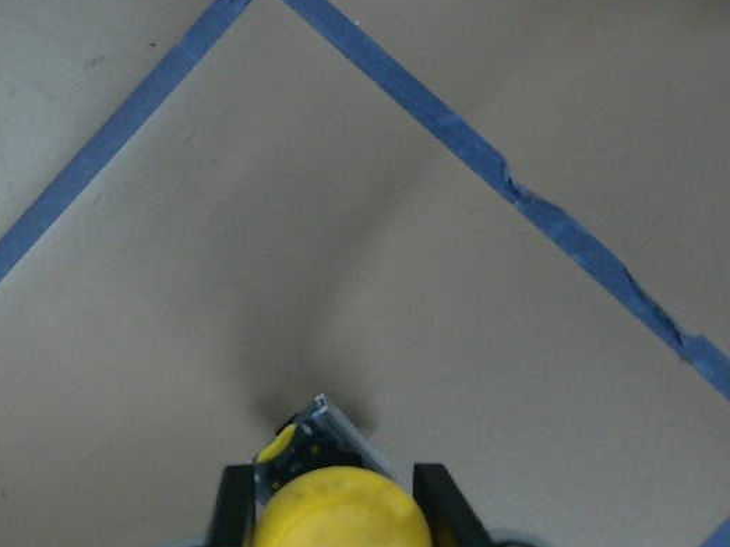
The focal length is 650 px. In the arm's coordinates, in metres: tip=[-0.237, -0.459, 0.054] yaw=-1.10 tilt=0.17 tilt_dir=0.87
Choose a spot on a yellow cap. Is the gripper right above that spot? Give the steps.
Yellow cap: at (339, 543)
Where the gripper would land: (333, 504)
Error right in the picture ≈ 0.001 m
Error up in the picture ≈ -0.002 m
Picture right, in the arm's axes = (cos(yaw), sin(yaw)) = (cos(-1.10), sin(-1.10)) = (0.454, -0.891)
Picture up, in the arm's axes = (-sin(yaw), cos(yaw)) = (0.891, 0.454)
Move = error right × picture right + error up × picture up = 0.001 × (0.454, -0.891) + (-0.002) × (0.891, 0.454) = (-0.001, -0.002) m
New position = tip + move = (-0.237, -0.459) + (-0.001, -0.002) = (-0.238, -0.461) m
Length of the move = √((-0.001)² + (-0.002)²) = 0.002 m
Lined up (within 0.02 m)? 0.002 < 0.02, so yes
